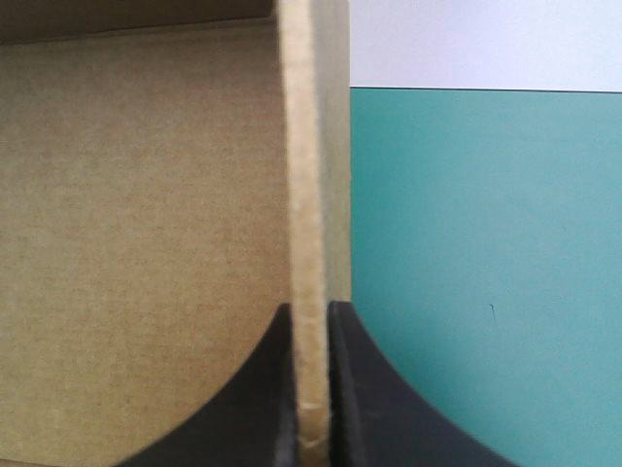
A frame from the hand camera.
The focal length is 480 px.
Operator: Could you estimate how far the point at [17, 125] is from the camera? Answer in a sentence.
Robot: It's roughly 18.8 cm from the lens.
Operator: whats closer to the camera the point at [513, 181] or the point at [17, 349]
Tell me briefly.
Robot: Closer: the point at [17, 349]
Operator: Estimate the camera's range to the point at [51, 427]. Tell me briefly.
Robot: 19.2 cm from the camera.
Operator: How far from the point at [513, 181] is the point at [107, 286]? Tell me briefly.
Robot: Close to 36.0 cm.
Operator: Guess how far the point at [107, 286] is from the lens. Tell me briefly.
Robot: 18.5 cm, roughly.
